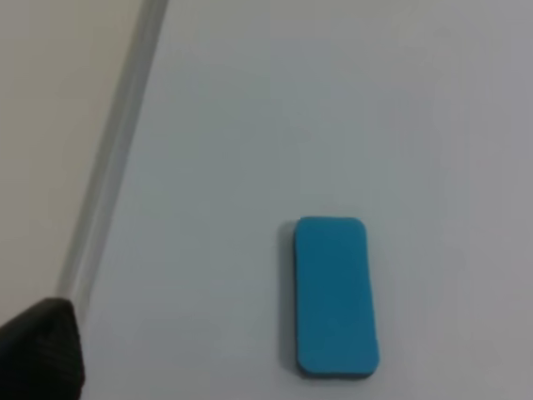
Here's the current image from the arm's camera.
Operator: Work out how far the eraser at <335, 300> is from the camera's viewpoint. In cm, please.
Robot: It's roughly 34.0 cm from the lens.
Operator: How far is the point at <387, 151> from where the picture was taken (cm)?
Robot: 44.6 cm, roughly.
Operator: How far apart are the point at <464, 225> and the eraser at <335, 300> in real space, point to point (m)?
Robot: It's about 0.129 m.
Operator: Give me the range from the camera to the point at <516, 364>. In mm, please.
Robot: Looks like 348 mm.
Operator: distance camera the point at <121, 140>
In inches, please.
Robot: 17.0 in.
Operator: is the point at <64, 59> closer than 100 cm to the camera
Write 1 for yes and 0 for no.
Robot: 1
